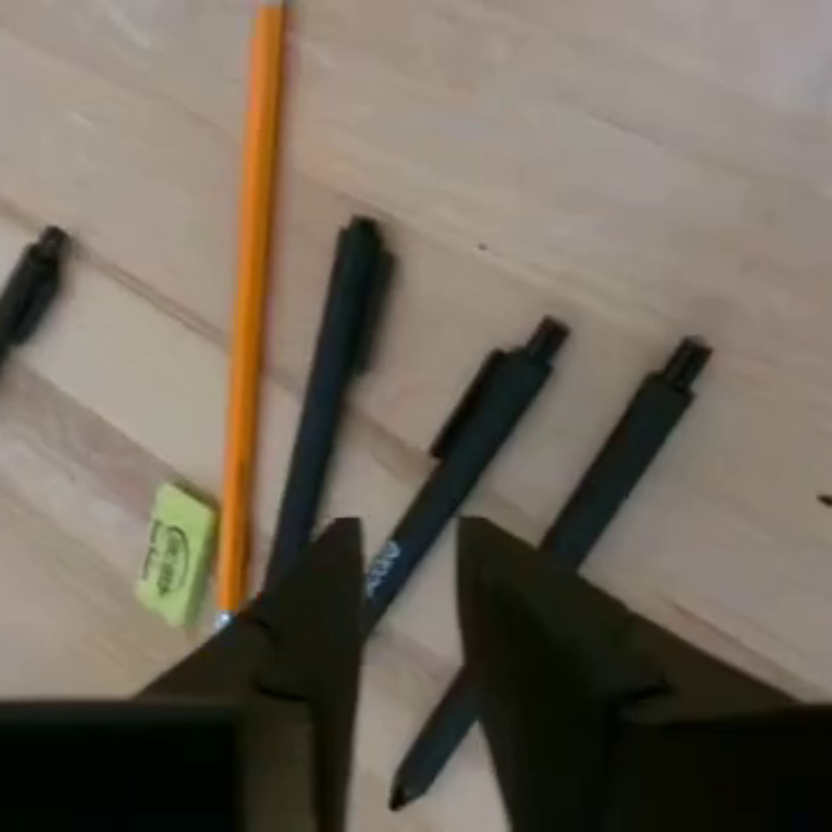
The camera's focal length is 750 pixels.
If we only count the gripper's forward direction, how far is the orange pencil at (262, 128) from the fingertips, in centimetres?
9.4 cm.

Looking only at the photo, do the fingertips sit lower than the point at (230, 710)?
No.

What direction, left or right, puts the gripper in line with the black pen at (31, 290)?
Left.

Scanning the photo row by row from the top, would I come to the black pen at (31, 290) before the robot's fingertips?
Yes.

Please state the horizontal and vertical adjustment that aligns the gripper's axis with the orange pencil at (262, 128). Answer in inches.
1.1 in to the left, then 2.3 in up.

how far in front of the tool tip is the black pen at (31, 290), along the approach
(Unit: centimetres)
12.9 cm.

